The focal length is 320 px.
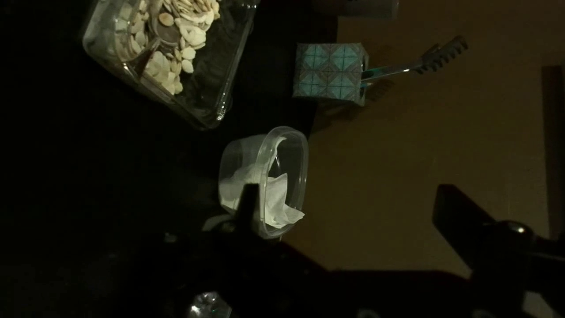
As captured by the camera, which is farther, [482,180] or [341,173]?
[341,173]

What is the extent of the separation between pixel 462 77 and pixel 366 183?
0.328m

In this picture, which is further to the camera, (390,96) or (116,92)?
(390,96)

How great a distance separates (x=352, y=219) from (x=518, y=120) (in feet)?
1.300

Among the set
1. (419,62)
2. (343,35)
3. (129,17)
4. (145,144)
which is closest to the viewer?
(129,17)

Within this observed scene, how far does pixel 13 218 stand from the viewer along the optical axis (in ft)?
0.757

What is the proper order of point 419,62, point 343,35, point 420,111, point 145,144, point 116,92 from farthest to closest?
point 343,35 → point 420,111 → point 419,62 → point 145,144 → point 116,92

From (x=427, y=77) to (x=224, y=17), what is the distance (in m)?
0.575

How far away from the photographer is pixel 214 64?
0.346m

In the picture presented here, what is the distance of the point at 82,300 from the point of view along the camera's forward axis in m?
0.290

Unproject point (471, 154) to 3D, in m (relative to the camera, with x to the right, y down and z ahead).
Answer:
(0.386, -0.011, 0.670)

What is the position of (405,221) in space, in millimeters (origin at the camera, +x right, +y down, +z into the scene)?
(247, 126, 665)

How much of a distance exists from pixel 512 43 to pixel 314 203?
57.4 cm

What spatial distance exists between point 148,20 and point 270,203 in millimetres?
279

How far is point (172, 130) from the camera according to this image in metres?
0.366

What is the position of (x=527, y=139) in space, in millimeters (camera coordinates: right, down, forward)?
(484, -40, 647)

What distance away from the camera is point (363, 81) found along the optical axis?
25.56 inches

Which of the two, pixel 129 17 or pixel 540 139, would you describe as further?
pixel 540 139

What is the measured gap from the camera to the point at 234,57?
1.129ft

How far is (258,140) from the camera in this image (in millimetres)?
423

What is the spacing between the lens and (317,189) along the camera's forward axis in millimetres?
751

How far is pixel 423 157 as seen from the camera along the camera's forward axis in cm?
70.1

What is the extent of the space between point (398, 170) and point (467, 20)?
1.367 feet
